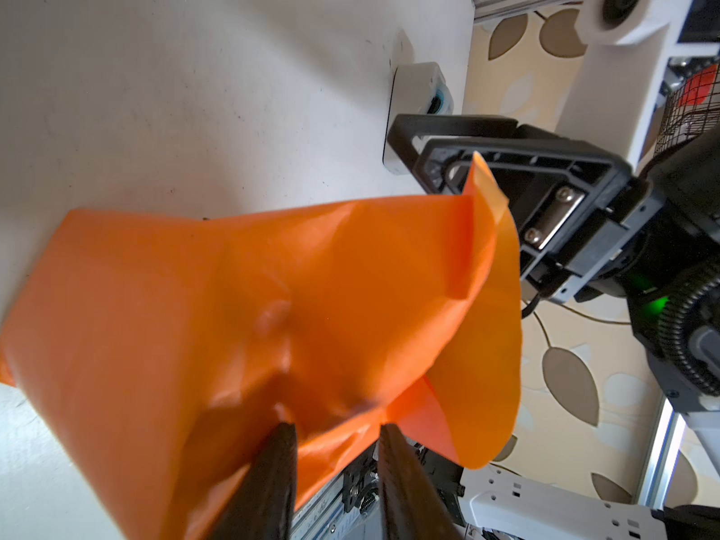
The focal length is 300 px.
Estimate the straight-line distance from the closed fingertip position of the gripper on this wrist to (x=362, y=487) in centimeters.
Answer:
45.0

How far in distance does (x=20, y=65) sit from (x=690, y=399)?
1.381 ft

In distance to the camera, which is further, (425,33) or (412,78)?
(425,33)

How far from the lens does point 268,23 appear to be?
212 mm

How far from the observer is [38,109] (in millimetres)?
120

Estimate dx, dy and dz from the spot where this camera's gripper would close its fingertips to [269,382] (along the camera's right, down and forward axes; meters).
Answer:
(-0.019, -0.020, -0.006)

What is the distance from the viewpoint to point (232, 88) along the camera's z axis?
0.196m

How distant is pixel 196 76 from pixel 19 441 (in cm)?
20.2

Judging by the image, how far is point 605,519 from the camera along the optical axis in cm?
34.7

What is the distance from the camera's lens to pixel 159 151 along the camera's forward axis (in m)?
0.164

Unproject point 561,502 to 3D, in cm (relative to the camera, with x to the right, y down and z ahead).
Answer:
(23.6, 25.6, 37.0)

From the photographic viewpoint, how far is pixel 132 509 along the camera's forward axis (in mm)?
70

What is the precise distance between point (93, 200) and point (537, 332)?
74.5 cm

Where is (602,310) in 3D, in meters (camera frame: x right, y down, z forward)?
(0.458, 0.072, 0.604)

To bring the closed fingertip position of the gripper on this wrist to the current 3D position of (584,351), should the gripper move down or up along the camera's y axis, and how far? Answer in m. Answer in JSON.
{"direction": "down", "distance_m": 0.099}

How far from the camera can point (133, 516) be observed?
0.228 feet

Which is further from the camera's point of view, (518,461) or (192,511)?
(518,461)

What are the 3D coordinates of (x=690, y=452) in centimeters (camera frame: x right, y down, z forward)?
(56.1, 29.0, 55.2)

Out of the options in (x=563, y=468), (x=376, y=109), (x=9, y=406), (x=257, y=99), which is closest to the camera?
(x=9, y=406)

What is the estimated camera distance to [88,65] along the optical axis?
5.21 inches

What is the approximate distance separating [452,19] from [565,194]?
50.2 centimetres

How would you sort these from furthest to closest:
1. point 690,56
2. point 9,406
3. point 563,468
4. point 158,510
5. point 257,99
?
point 563,468 → point 257,99 → point 690,56 → point 9,406 → point 158,510

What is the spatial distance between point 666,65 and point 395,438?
0.666 feet

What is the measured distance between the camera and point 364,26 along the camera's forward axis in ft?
1.020

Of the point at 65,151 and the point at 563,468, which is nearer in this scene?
the point at 65,151

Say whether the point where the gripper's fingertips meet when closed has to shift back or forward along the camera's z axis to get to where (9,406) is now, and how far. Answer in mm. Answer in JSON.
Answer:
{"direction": "forward", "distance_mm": 32}

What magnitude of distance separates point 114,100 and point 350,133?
21.6 cm
